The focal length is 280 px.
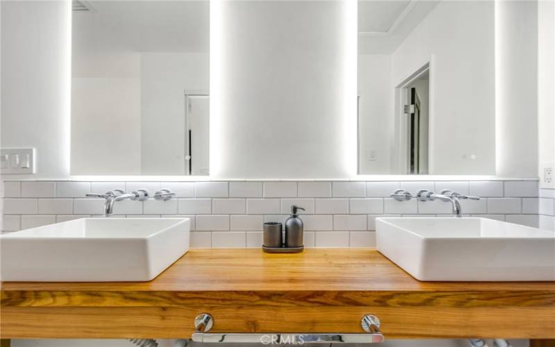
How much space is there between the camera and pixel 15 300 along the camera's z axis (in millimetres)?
772

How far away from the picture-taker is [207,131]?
4.34ft

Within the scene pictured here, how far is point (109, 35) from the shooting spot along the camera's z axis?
4.47ft

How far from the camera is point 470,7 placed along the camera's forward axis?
4.46 feet

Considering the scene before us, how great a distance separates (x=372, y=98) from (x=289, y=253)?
0.83m

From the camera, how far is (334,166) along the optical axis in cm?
130

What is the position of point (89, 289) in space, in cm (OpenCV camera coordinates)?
(-53, 33, 78)

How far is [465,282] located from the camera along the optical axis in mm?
827

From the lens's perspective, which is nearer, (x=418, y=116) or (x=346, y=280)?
(x=346, y=280)

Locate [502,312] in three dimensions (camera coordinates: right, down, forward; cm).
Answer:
(63, 39, 77)

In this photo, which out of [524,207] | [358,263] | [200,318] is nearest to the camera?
[200,318]

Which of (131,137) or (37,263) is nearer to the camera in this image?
(37,263)

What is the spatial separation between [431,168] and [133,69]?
153 centimetres

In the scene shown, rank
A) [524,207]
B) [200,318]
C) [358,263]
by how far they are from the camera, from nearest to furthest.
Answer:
[200,318] → [358,263] → [524,207]

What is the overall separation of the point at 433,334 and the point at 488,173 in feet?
3.07

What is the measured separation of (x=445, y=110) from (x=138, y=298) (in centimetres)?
150

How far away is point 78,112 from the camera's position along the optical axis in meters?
1.33

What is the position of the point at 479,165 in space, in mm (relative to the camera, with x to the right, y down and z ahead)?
(978, -39, 1340)

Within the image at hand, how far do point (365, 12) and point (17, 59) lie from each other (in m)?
1.65

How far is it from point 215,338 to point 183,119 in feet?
3.17

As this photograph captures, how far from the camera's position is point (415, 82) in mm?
1353

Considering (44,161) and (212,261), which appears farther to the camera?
(44,161)

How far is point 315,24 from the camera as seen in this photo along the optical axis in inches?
50.5
